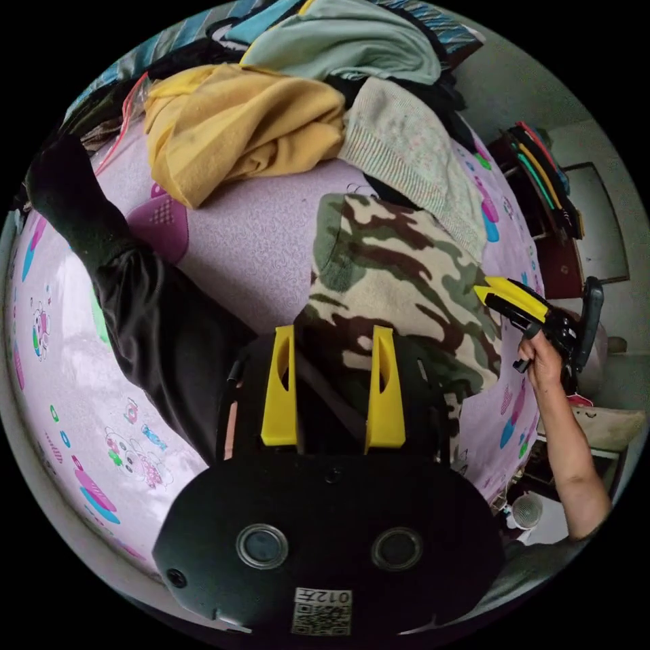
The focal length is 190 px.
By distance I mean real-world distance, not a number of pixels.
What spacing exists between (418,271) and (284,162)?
9.96 inches

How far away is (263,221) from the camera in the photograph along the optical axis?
25.1cm

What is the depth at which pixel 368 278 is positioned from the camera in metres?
0.234

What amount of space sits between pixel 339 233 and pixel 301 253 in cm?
6.1

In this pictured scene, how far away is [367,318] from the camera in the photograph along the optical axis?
0.222 meters

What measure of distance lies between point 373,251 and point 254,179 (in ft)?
0.737

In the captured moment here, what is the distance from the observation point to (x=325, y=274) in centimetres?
23.4

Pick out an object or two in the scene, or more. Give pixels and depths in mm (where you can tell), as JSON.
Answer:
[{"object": "yellow garment", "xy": [236, 128]}, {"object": "camouflage sweatshirt", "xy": [399, 284], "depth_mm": 239}, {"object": "cream knit sweater", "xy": [413, 161]}, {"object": "pink printed bed sheet", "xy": [257, 229], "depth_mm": 248}]

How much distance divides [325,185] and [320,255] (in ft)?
0.488

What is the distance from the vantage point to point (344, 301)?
22.9 cm

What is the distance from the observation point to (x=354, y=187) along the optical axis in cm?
28.8

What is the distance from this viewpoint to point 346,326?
8.75 inches

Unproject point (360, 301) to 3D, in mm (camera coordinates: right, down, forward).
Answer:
(43, -28, 229)

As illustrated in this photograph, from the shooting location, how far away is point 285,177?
0.852 ft

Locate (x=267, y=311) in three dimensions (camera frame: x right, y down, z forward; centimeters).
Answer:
(-7.8, -1.9, 25.1)
